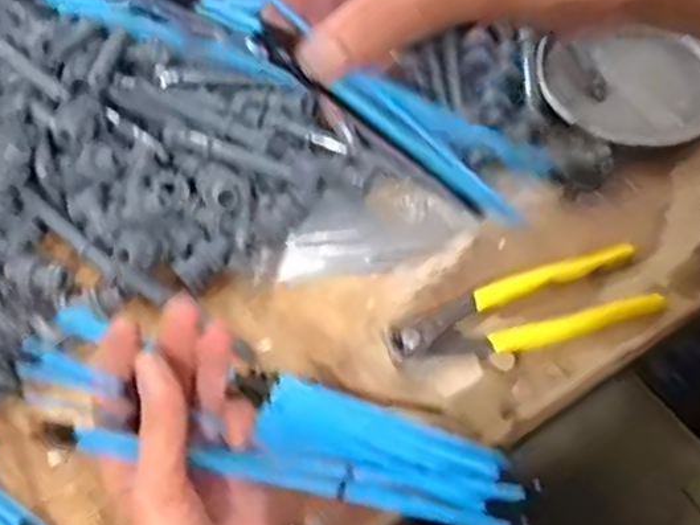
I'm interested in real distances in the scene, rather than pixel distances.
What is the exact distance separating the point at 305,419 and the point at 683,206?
0.991 ft

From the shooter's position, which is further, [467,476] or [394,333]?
[394,333]

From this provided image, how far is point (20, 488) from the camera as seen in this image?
1.444 feet

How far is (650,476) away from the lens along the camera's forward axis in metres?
0.514

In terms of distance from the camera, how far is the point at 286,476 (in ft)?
1.216

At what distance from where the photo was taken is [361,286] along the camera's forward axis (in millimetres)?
503

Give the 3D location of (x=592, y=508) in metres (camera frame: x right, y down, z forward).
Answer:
(0.166, 0.169, 0.528)

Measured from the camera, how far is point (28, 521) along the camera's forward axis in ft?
1.375

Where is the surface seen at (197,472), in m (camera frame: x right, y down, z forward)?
(-0.070, 0.098, 0.361)

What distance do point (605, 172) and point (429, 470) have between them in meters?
0.241

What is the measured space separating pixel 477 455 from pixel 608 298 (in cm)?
14.5

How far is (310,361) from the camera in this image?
0.474 meters

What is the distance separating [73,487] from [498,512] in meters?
0.238

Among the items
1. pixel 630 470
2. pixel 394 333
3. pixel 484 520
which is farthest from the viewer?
pixel 630 470

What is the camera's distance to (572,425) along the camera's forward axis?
522 millimetres

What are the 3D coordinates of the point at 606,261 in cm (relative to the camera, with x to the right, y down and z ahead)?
(15.7, 0.1, 49.1)

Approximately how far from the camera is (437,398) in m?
0.455

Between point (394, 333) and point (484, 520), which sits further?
point (394, 333)

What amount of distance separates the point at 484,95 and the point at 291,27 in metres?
0.300

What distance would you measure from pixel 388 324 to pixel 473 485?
0.368 feet

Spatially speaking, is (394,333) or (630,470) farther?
(630,470)

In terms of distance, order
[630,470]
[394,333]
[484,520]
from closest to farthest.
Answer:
[484,520], [394,333], [630,470]

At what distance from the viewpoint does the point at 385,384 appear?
0.467 m
